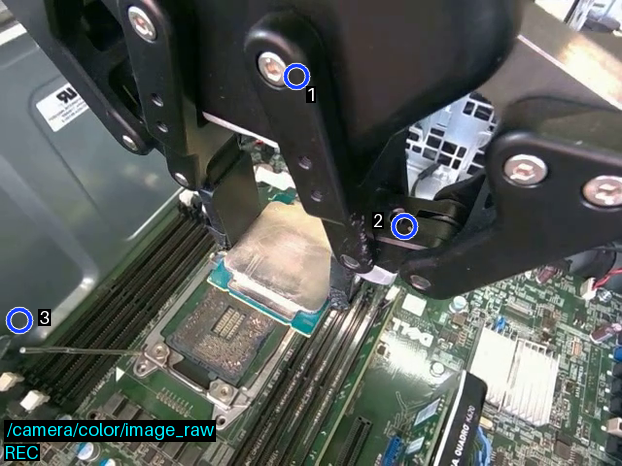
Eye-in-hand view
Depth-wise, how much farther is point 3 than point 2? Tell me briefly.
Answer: The gap is 0.112 m.
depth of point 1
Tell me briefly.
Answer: Point 1 sits about 0.060 m away.
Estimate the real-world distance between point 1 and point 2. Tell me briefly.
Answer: Straight line: 0.056 m.
